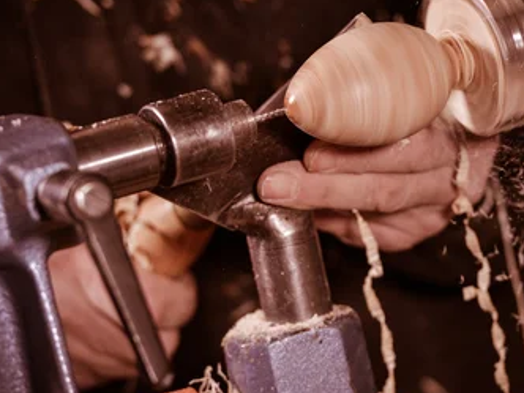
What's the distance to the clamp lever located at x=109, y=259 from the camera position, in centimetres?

~36.8 centimetres

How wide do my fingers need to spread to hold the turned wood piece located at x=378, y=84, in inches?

~1.8 inches

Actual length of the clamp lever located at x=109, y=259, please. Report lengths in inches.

~3.2 inches

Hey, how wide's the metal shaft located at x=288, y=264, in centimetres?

~2.9 centimetres

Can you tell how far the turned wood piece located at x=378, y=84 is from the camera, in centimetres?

~41.6 centimetres

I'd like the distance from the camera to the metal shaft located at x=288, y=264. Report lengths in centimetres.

~44.7 centimetres

